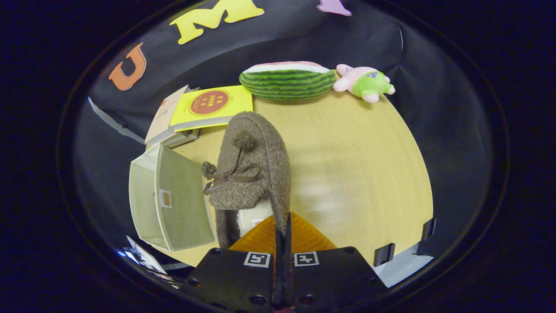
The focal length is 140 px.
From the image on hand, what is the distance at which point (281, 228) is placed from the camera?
0.11 metres

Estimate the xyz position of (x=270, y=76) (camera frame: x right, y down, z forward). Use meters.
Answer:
(-0.033, -0.265, 0.319)

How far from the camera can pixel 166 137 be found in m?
0.35

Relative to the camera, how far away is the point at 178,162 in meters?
0.28

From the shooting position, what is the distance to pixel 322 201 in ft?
0.98

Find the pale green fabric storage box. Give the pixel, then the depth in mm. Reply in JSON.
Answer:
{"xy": [169, 204], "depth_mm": 209}

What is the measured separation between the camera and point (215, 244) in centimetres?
29.1

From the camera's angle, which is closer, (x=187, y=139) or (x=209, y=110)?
(x=209, y=110)

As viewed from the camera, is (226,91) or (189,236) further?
(226,91)

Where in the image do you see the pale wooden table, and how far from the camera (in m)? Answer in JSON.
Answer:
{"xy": [360, 174], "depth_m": 0.307}

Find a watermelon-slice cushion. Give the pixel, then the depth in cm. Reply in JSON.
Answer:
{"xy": [286, 80], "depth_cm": 32.1}

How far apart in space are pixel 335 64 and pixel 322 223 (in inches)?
31.23

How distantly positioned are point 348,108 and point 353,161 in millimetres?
212

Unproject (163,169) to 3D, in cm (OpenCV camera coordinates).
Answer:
(-25.0, 1.7, 22.1)

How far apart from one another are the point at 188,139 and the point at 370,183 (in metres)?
0.58

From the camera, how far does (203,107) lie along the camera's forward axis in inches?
14.66

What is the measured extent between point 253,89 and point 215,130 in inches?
8.12

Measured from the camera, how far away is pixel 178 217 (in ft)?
0.71

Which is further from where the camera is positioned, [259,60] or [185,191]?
[259,60]

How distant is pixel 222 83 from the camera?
0.54 metres
